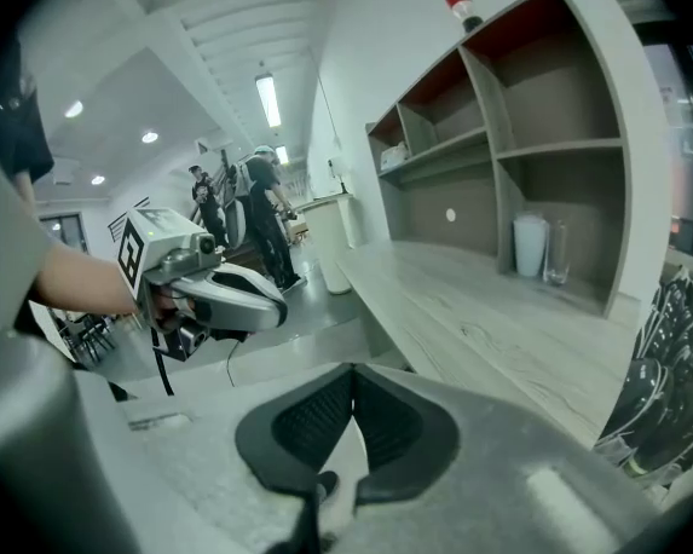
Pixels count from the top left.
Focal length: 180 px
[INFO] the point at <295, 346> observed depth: 1124 mm
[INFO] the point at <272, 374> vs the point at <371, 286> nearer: The point at <371, 286>
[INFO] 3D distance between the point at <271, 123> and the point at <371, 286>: 3194 mm
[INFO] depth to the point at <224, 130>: 2099 mm
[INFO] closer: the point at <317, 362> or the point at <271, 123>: The point at <317, 362>
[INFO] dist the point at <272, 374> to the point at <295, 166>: 4113 mm
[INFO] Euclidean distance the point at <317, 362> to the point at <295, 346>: 200 mm
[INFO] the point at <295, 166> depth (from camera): 3686 mm
